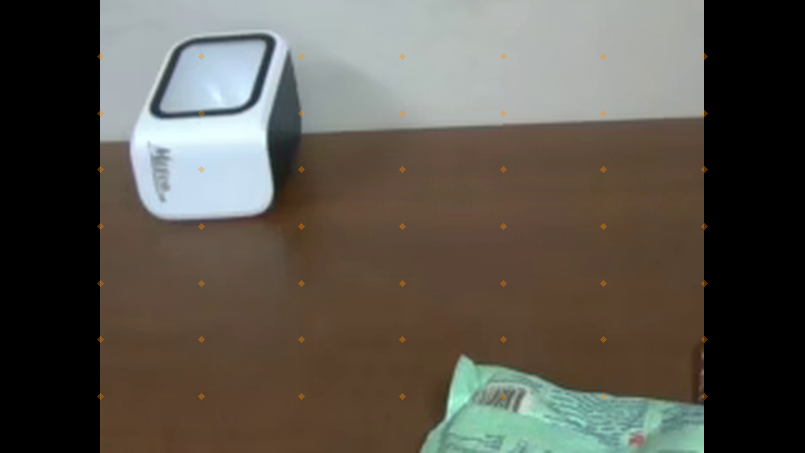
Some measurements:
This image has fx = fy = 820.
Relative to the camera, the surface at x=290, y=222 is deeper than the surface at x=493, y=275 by 85 millimetres.
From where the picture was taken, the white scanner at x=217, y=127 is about 521 millimetres away.
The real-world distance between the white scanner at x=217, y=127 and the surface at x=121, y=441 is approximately 215 millimetres.
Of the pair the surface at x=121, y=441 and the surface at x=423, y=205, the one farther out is the surface at x=423, y=205.
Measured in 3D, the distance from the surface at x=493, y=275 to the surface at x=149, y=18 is 361 millimetres.
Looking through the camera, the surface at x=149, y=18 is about 639 millimetres away.
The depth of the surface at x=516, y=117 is 619 millimetres.
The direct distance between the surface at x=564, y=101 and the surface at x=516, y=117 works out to 38 millimetres.
